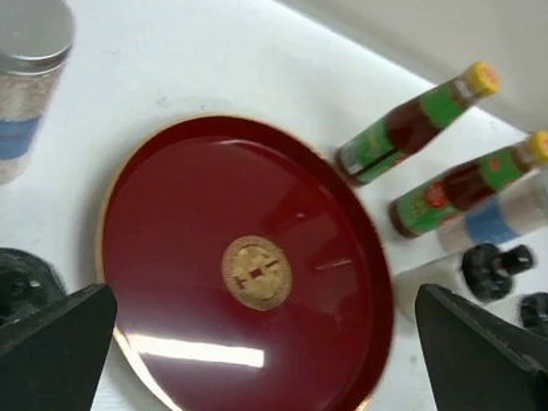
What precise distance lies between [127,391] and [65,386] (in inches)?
10.76

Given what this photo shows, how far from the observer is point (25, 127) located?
323 mm

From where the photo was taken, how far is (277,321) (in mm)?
459

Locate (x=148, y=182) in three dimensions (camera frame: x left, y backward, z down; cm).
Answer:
(10.7, -44.4, -1.9)

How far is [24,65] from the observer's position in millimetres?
272

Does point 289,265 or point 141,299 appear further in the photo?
point 289,265

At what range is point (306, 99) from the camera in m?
0.610

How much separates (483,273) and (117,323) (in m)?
0.331

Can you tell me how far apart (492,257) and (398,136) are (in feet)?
0.490

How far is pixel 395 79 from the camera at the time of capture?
2.417 feet

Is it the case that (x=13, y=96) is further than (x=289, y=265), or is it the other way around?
(x=289, y=265)

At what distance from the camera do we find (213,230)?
1.513 ft

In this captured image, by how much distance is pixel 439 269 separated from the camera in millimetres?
527

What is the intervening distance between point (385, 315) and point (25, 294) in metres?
0.357

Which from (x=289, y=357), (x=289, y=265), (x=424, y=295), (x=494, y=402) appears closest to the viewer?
(x=494, y=402)

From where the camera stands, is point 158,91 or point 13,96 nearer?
point 13,96

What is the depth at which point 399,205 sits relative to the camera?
599 mm

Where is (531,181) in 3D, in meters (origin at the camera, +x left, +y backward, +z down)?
(-0.280, -0.561, -0.026)

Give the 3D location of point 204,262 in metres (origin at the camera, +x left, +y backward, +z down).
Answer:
(0.059, -0.443, 0.049)

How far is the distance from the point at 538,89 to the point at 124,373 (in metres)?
0.793

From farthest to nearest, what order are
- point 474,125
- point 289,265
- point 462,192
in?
point 474,125 > point 462,192 > point 289,265

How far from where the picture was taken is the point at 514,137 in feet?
2.872

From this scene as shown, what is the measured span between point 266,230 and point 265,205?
0.027 m
